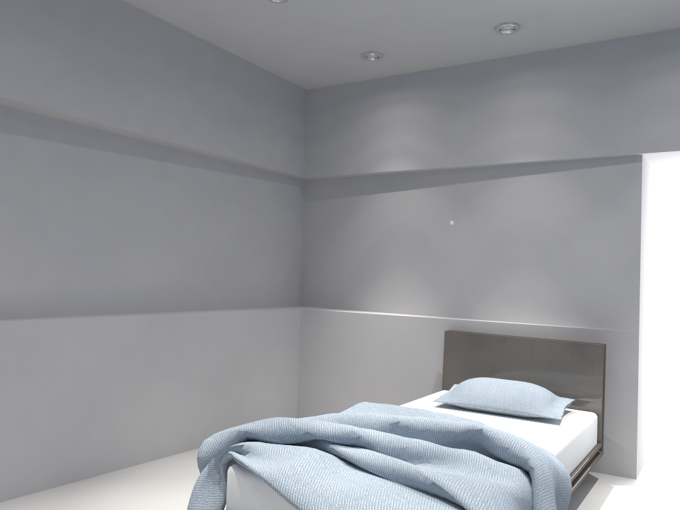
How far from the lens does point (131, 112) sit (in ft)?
11.5

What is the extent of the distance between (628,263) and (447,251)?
1221mm

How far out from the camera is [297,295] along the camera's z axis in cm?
508

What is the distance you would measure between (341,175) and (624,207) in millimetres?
2137

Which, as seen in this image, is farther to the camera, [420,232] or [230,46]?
[420,232]

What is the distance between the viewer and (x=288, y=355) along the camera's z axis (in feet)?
15.2

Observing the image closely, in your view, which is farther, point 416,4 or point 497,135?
point 497,135

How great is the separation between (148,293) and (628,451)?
3.16 meters

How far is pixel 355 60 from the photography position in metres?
4.28

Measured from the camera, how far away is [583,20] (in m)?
3.51

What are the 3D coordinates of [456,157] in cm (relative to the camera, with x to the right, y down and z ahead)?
(85, -71, 428)

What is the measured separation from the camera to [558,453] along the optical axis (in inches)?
107

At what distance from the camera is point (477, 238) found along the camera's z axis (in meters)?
4.24

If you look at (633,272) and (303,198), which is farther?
(303,198)

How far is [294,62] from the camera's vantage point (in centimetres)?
438

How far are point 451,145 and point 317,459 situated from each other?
2.77 m

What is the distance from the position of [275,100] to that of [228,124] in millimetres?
605

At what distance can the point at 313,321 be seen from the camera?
469 centimetres

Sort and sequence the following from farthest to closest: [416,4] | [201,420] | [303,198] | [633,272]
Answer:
1. [303,198]
2. [201,420]
3. [633,272]
4. [416,4]

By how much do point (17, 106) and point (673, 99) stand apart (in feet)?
12.2

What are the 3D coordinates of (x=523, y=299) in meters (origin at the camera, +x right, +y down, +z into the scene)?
(1.26, 0.31, 4.03)

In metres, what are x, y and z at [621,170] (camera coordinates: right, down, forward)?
(1.78, -0.53, 3.73)

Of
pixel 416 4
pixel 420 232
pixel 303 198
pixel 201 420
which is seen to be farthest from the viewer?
pixel 303 198
